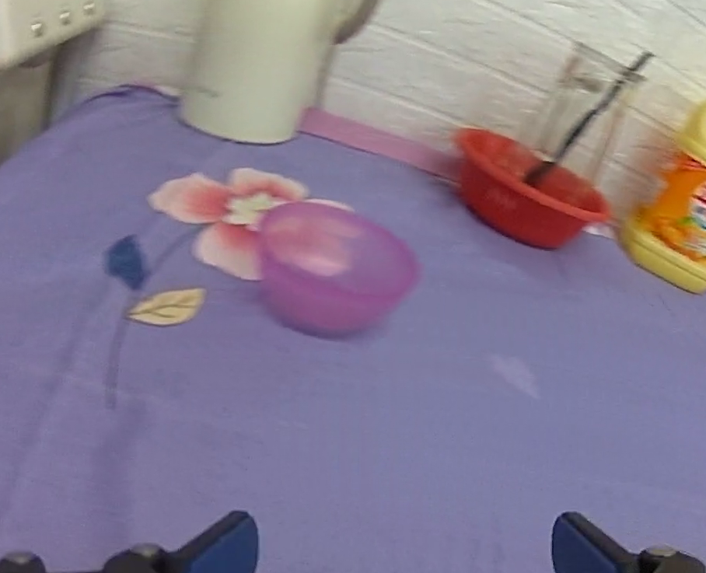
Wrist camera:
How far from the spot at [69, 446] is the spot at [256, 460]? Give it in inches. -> 3.3 inches.
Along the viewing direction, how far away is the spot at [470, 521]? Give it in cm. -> 25.3 centimetres.
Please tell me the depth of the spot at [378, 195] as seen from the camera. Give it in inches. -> 20.8 inches.
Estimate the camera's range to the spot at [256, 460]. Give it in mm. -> 246 millimetres.
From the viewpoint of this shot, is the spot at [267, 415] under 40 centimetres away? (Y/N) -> Y.
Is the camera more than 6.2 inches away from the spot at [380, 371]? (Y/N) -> Y.
